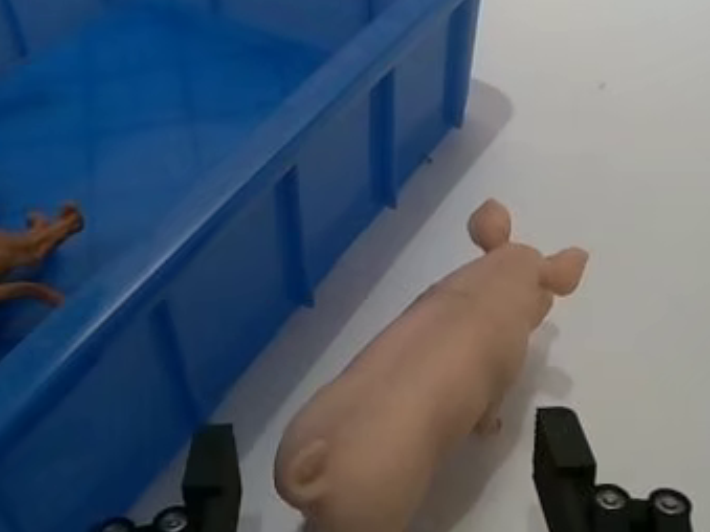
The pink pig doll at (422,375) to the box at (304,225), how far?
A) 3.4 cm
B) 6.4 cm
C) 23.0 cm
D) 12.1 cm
B
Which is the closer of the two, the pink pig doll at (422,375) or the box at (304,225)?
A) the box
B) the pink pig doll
B
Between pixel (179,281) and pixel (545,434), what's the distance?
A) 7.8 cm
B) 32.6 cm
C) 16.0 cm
A
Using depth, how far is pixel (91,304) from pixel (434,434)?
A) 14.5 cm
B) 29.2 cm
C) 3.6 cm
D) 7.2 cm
D
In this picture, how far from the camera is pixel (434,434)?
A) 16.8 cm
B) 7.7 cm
A
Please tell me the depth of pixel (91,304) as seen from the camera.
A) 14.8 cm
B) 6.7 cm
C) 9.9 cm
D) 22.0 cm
A
